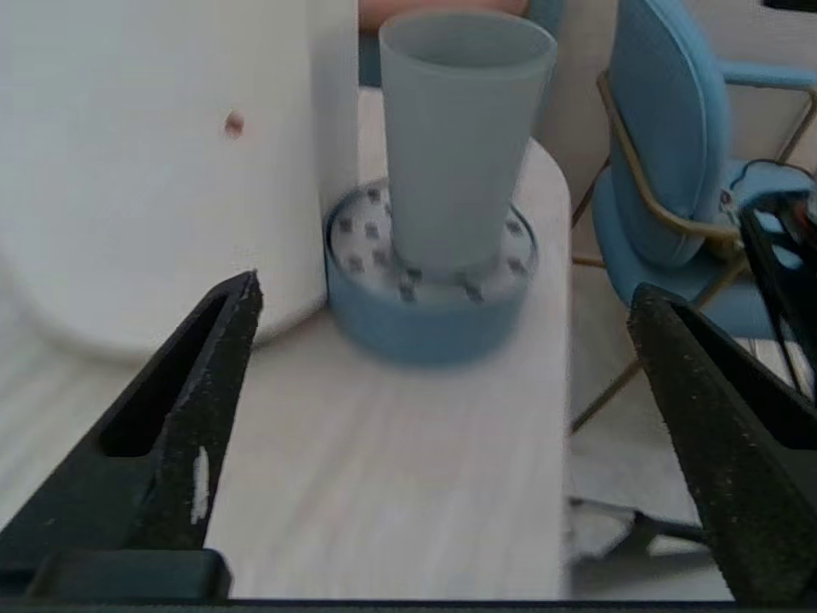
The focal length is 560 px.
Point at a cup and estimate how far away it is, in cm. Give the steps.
Position in the image: (445, 175)
Edges: (387, 146), (529, 136)
Size in pixels = √((529 − 387)² + (146 − 136)²) = 142 px
Physical size ≈ 6.6 cm
Depth = focal length × physical size / size in pixels = 560 × 6.6 / 142 = 26.0 cm
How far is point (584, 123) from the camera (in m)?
1.279
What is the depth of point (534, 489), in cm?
27.3
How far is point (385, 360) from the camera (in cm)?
32.8
